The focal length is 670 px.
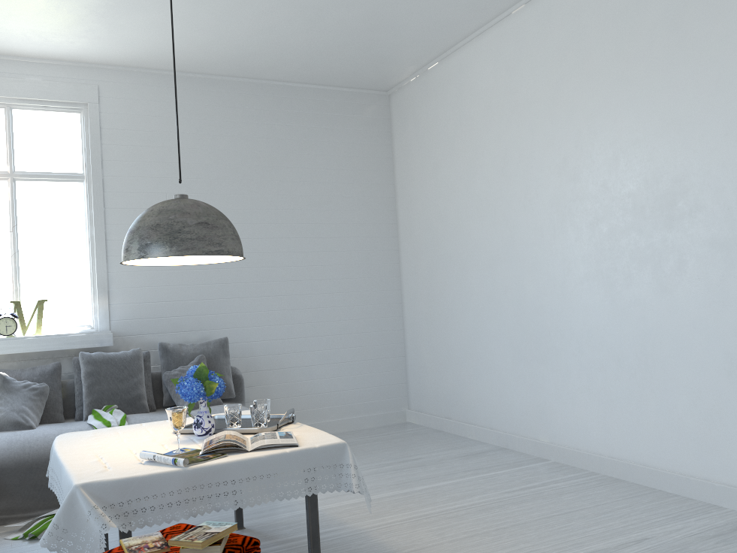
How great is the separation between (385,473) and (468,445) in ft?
3.62

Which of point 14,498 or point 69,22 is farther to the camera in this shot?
point 69,22

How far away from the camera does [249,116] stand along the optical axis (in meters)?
6.79

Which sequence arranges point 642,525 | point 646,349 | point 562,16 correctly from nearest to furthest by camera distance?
1. point 642,525
2. point 646,349
3. point 562,16

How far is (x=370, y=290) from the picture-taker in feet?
23.8

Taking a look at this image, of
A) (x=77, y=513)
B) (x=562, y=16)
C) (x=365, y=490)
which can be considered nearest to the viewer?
(x=77, y=513)

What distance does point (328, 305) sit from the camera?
704cm

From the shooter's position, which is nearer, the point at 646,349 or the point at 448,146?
the point at 646,349

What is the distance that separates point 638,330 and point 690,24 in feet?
6.35

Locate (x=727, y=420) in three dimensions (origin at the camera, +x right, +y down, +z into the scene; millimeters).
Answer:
(2107, 844, 3900)

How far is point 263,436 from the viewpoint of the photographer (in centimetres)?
307

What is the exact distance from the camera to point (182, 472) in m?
2.61

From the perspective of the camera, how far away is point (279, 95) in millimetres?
6945

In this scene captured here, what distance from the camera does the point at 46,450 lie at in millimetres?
4611

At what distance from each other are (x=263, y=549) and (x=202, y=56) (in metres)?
4.41

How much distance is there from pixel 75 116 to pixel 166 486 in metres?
4.65

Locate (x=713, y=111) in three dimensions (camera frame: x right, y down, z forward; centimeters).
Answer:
(202, -97, 392)

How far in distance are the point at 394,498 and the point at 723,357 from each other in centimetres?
224

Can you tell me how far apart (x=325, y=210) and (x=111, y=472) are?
4728 millimetres

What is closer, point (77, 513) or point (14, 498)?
point (77, 513)

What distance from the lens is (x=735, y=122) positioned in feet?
12.5

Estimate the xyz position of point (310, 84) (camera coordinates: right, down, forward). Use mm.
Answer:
(-613, -2033, 7080)

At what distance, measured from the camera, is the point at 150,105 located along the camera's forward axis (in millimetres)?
6370
